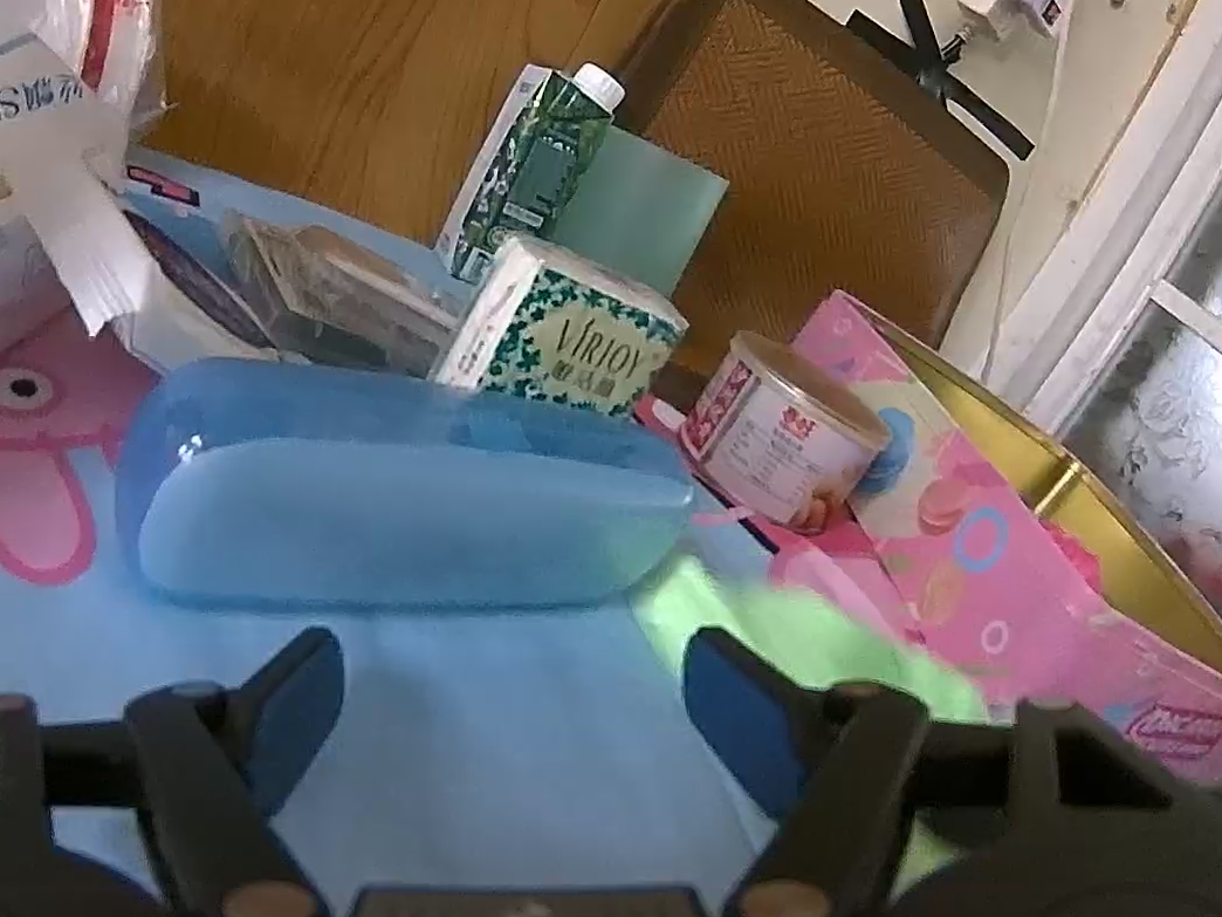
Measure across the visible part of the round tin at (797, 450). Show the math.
Actual size ≈ 7.9 cm
Endpoints: (710, 381), (850, 492)
Apparent size = √((850 - 710)² + (492 - 381)²) = 179 px
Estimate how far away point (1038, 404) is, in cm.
72.1
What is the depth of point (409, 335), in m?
0.297
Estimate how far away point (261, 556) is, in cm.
16.4
